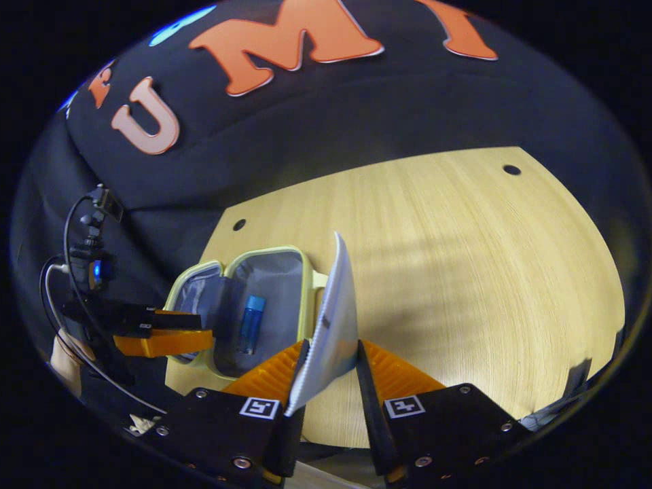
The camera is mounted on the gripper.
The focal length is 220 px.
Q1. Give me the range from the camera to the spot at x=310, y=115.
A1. 47.4 cm

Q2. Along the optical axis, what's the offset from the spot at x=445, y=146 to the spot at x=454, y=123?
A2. -8.1 cm

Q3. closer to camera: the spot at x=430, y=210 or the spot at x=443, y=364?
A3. the spot at x=443, y=364

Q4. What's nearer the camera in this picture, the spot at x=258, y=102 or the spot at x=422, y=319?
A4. the spot at x=422, y=319

